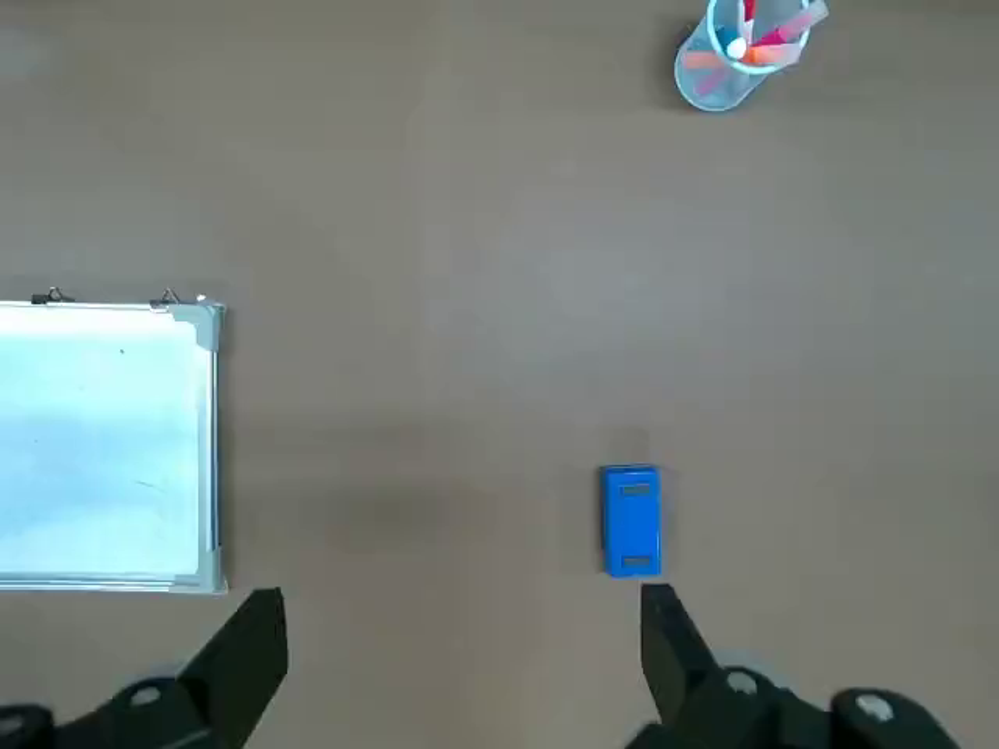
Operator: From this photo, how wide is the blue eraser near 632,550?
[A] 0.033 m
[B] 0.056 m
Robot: [B] 0.056 m
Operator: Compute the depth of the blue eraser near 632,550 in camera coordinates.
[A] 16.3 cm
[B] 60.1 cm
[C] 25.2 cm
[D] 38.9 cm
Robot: [B] 60.1 cm
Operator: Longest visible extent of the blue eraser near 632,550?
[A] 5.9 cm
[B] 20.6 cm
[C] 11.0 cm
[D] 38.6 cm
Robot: [C] 11.0 cm
